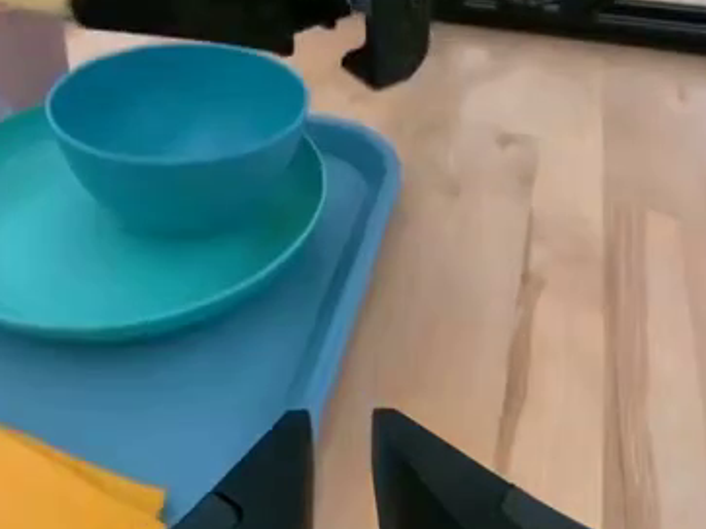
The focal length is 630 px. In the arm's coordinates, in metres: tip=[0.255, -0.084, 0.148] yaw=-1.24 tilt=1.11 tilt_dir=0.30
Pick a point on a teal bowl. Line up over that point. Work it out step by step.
Teal bowl: pixel (179, 129)
Going straight down, the gripper lands: below the image
Gap right in the image ≈ -0.070 m
Gap up in the image ≈ 0.317 m
Image right, in the arm's axes = (cos(yaw), sin(yaw)) = (cos(-1.24), sin(-1.24)) = (0.325, -0.946)
Image up, in the arm's axes = (-sin(yaw), cos(yaw)) = (0.946, 0.325)
Move = gap right × image right + gap up × image up = -0.070 × (0.325, -0.946) + 0.317 × (0.946, 0.325) = (0.277, 0.169) m
New position = tip + move = (0.255, -0.084) + (0.277, 0.169) = (0.532, 0.085) m
Length of the move = √(0.277² + 0.169²) = 0.324 m
Lined up to begin with (within 0.02 m)? 0.324 ≥ 0.02, so no
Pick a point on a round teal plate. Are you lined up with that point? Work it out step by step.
Round teal plate: pixel (20, 255)
Going straight down, the gripper lands: below the image
Gap right in the image ≈ -0.156 m
Gap up in the image ≈ 0.225 m
Image right, in the arm's axes = (cos(yaw), sin(yaw)) = (cos(-1.24), sin(-1.24)) = (0.325, -0.946)
Image up, in the arm's axes = (-sin(yaw), cos(yaw)) = (0.946, 0.325)
Move = gap right × image right + gap up × image up = -0.156 × (0.325, -0.946) + 0.225 × (0.946, 0.325) = (0.162, 0.221) m
New position = tip + move = (0.255, -0.084) + (0.162, 0.221) = (0.417, 0.137) m
Length of the move = √(0.162² + 0.221²) = 0.274 m
Lined up (within 0.02 m)? 0.274 ≥ 0.02, so no
